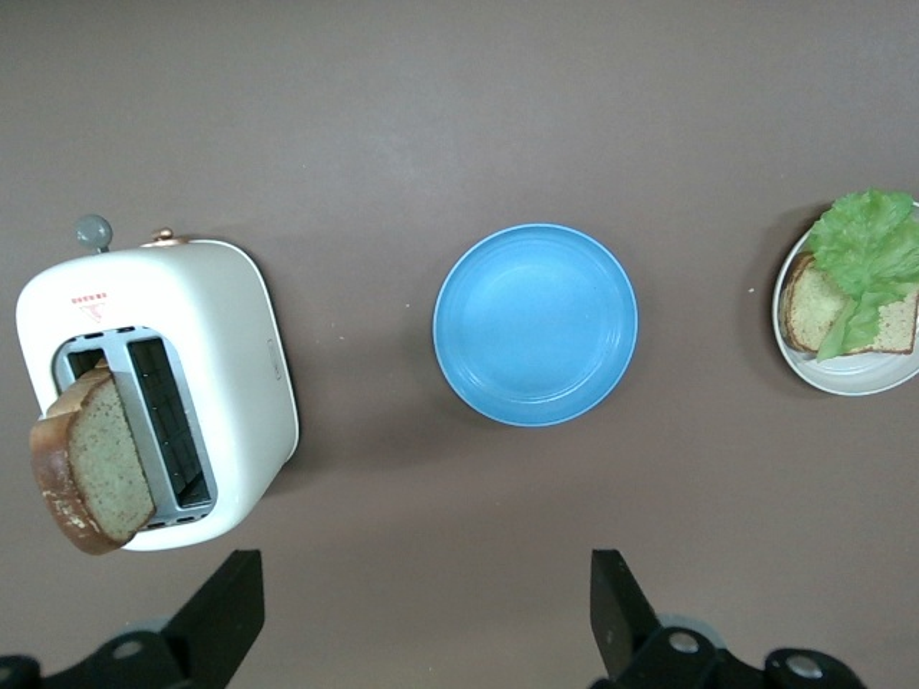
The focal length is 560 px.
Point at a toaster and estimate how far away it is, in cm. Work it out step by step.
Pixel: (174, 309)
Edges: (125, 250), (204, 540)
Apparent size = √((204 - 125)² + (540 - 250)²) = 301 px
Physical size ≈ 21.6 cm
Depth = focal length · physical size / apparent size = 560 · 21.6 / 301 = 40.2 cm
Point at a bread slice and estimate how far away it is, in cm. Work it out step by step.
Pixel: (88, 467)
Edges: (63, 394), (113, 548)
Apparent size = √((113 - 63)² + (548 - 394)²) = 162 px
Physical size ≈ 10.4 cm
Depth = focal length · physical size / apparent size = 560 · 10.4 / 162 = 36.0 cm
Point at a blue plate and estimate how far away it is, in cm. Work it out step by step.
Pixel: (534, 312)
Edges: (434, 325), (636, 325)
Apparent size = 636 - 434 = 202 px
Physical size ≈ 19.8 cm
Depth = focal length · physical size / apparent size = 560 · 19.8 / 202 = 54.9 cm
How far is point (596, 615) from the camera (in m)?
0.144
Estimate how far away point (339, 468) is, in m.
0.580
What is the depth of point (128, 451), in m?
0.390
